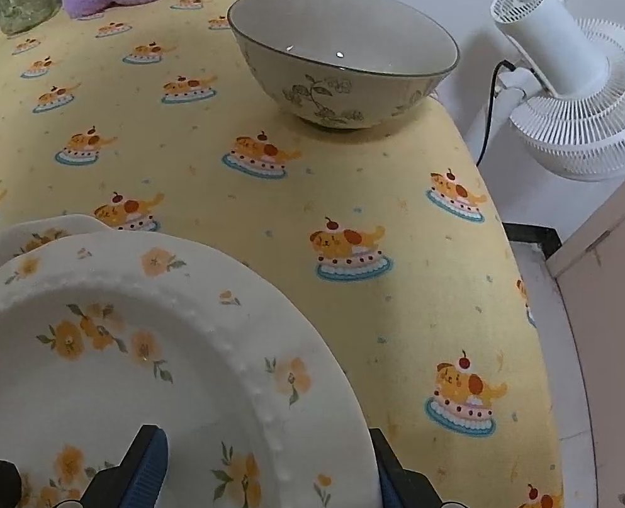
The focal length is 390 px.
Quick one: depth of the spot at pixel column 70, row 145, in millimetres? 214
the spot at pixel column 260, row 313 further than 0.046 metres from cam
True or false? true
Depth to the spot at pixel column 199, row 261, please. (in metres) 0.123
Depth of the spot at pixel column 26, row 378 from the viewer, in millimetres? 116
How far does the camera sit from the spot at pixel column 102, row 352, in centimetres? 12.2
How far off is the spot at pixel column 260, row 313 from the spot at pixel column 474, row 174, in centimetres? 18.6
